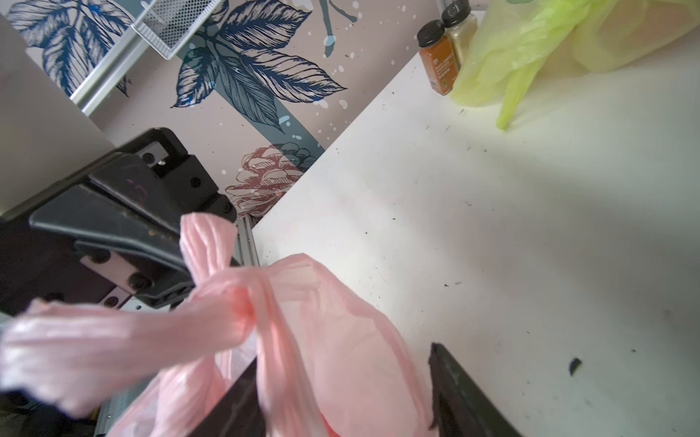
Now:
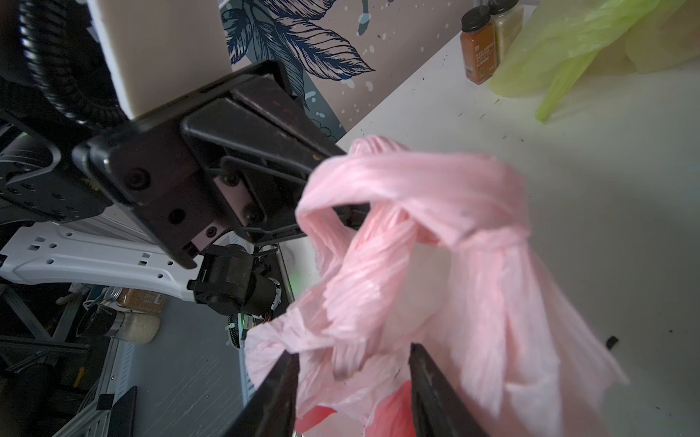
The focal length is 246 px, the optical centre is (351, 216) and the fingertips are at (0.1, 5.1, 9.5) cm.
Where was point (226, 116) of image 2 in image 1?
[73, 204]
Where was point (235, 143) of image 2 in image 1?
[76, 230]
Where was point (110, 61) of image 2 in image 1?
out of view
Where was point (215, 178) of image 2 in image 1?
[82, 259]
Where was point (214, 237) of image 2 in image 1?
[116, 305]
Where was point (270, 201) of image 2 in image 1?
[152, 268]
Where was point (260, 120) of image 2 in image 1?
[107, 202]
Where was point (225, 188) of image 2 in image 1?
[96, 266]
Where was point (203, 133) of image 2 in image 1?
[47, 225]
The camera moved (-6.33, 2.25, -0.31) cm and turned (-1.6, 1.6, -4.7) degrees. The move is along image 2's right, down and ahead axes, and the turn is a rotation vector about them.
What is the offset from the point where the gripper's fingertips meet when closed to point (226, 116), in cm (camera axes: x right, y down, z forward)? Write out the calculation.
Same point in image 1: (73, 204)
Lens distortion: small
Without the rotation = (73, 204) rotated by (1.6, -1.6, 4.7) degrees = (58, 173)
Shift in x = 58 - 226 = -168 px
Pixels from centre = 58 - 351 = -293 px
Depth = (focal length · move right - pixels from centre · move ahead) / shift = (246 · (-6.33) - (-293) · (-0.31)) / (-168) = (-1557.18 - 90.83) / (-168) = -1648.01 / (-168) = 9.8 cm
Right of the camera ≈ -5.0 cm
Down from the camera ≈ -3.7 cm
Offset = (right, down, depth) - fingertips = (-5.0, -3.7, 9.8) - (0.1, 5.1, 9.5) = (-5.1, -8.8, 0.3) cm
Would closing now pinch that exact spot? no
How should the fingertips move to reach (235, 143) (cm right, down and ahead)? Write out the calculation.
Same point in image 1: (76, 230)
Lens distortion: small
Without the rotation = (76, 230) rotated by (1.6, -1.6, 4.7) degrees = (60, 200)
Shift in x = 60 - 235 = -175 px
Pixels from centre = 60 - 351 = -291 px
Depth = (focal length · move right - pixels from centre · move ahead) / shift = (246 · (-6.33) - (-291) · (-0.31)) / (-175) = (-1557.18 - 90.21) / (-175) = -1647.39 / (-175) = 9.4 cm
Right of the camera ≈ -4.4 cm
Down from the camera ≈ -2.6 cm
Offset = (right, down, depth) - fingertips = (-4.4, -2.6, 9.4) - (0.1, 5.1, 9.5) = (-4.5, -7.7, -0.1) cm
Would closing now pinch that exact spot? no
